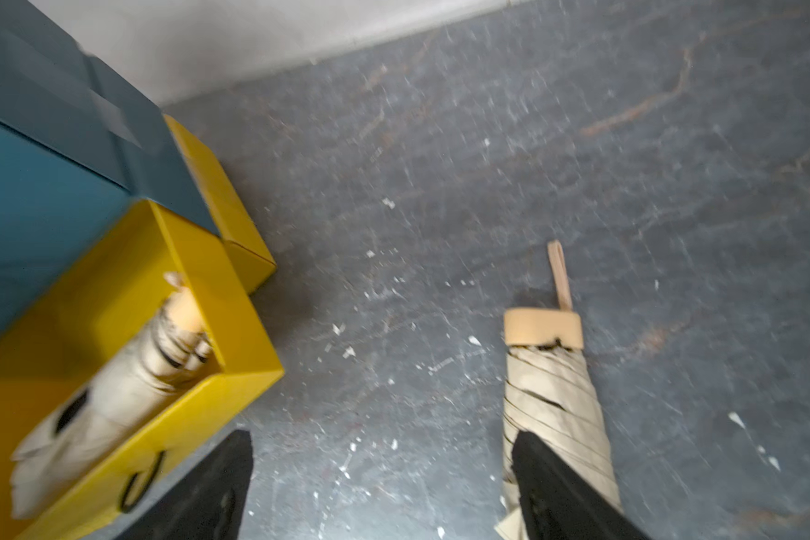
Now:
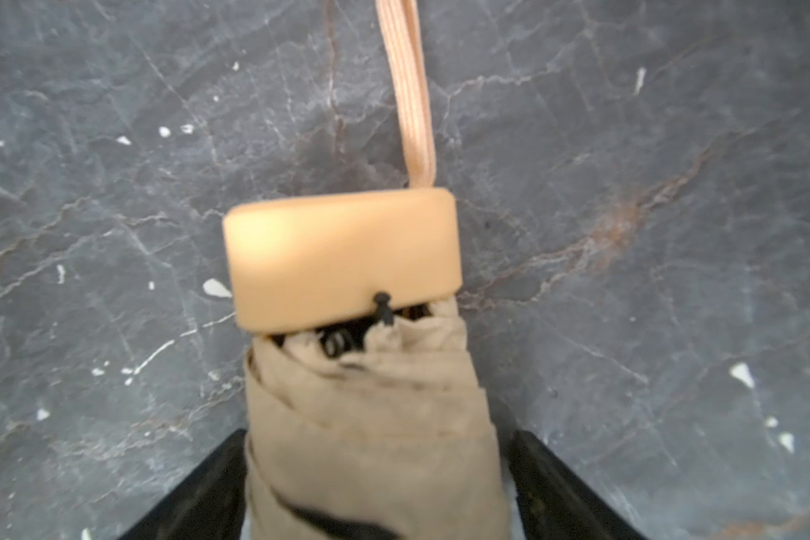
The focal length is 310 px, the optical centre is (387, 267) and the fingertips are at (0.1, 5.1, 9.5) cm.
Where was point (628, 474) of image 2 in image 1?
[679, 464]
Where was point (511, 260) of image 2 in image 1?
[605, 347]
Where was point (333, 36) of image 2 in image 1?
[530, 259]
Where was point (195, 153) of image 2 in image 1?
[473, 291]
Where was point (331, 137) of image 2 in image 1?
[527, 291]
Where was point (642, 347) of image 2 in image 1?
[676, 396]
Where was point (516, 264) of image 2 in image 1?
[608, 349]
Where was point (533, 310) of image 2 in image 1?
[617, 370]
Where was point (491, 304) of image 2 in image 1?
[597, 364]
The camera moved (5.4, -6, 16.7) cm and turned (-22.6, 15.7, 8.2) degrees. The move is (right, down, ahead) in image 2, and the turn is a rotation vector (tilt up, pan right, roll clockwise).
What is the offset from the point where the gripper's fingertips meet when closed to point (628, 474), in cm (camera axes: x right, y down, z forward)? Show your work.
Match in image 1: (679, 464)
Lens distortion: small
Corrected for the turn = (679, 464) rotated by (22.6, -15.7, -8.2) degrees = (538, 277)
Parallax in y = 277 - 474 = -197 px
Pixels from centre = 277 - 267 = 10 px
Depth = (focal length × move down - pixels from centre × move ahead) / parallax = (310 × (-6) - 10 × 16.7) / (-197) = (-1860 - 167) / (-197) = -2027 / (-197) = 10.3 cm
Right of the camera ≈ 8.1 cm
Down from the camera ≈ 6.4 cm
From the fingertips = (right, down, depth) - fingertips = (8.1, 6.4, 10.3) - (0.1, 5.1, 9.5) = (8.0, 1.3, 0.8) cm
Would closing now pinch that exact spot? no
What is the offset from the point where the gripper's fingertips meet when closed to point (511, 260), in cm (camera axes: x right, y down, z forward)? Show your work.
Match in image 1: (605, 347)
Lens distortion: small, but non-square pixels can throw off triangulation
Depth ≈ 9.2 cm
Right of the camera = (x - centre x) × depth / focal length = (511 - 387) × 9.2 / 310 = 3.7 cm
Down from the camera = (y - centre y) × depth / focal length = (260 - 267) × 9.2 / 310 = -0.2 cm
From the fingertips = (right, down, depth) - fingertips = (3.7, -0.2, 9.2) - (0.1, 5.1, 9.5) = (3.6, -5.3, -0.3) cm
Would closing now pinch that exact spot? no
